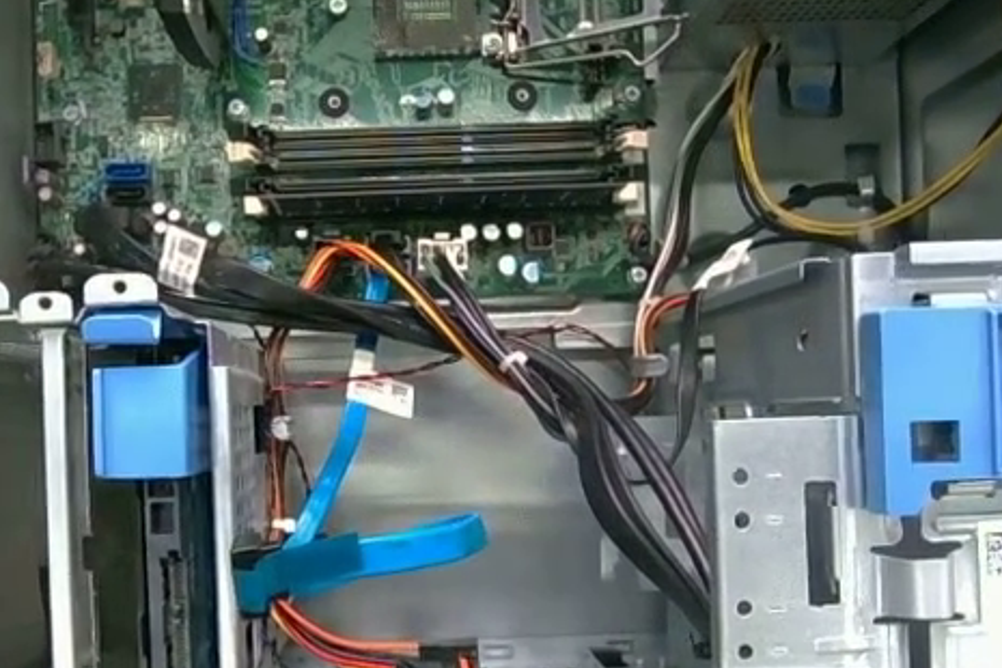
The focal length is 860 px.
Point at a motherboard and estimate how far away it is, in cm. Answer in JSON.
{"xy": [279, 70], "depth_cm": 33.9}
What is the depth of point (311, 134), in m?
0.332
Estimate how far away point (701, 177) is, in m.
0.344
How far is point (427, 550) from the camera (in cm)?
21.8
